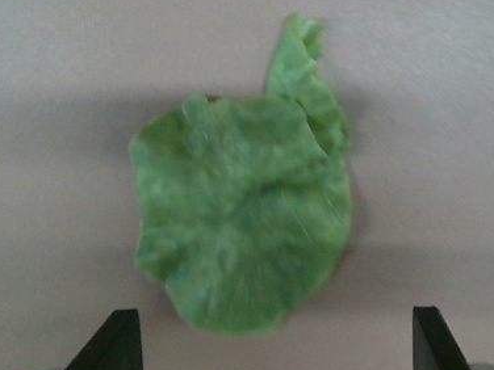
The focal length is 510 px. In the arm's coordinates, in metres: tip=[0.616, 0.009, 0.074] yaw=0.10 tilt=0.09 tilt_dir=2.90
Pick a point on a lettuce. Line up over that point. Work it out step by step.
Lettuce: at (242, 219)
Where the gripper would land: (299, 248)
Gap right in the image ≈ -0.027 m
Gap up in the image ≈ 0.014 m
Image right, in the arm's axes = (cos(yaw), sin(yaw)) = (cos(0.10), sin(0.10)) = (0.995, 0.100)
Image up, in the arm's axes = (-sin(yaw), cos(yaw)) = (-0.100, 0.995)
Move = gap right * image right + gap up * image up = -0.027 * (0.995, 0.100) + 0.014 * (-0.100, 0.995) = (-0.028, 0.011) m
Target = tip + move = (0.616, 0.009) + (-0.028, 0.011) = (0.588, 0.020) m
Length of the move = sqrt((-0.028)^2 + 0.011^2) = 0.030 m
Lined up already (within 0.02 m)? 0.030 >= 0.02, so no
